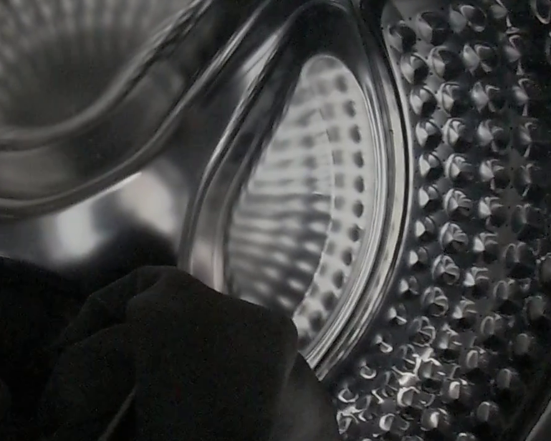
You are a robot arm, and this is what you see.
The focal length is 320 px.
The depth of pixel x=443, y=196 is 27.8 cm.
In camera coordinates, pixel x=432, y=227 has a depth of 29.1 cm.
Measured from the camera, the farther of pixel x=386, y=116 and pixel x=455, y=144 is pixel x=386, y=116.
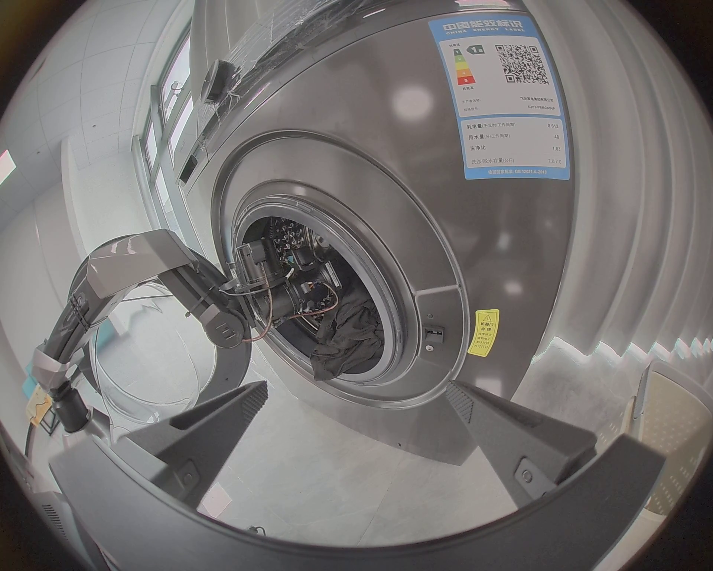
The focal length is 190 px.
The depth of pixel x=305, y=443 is 47.5 cm.
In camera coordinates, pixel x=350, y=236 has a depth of 17.2 cm.
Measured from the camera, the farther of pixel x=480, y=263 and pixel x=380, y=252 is pixel x=380, y=252.
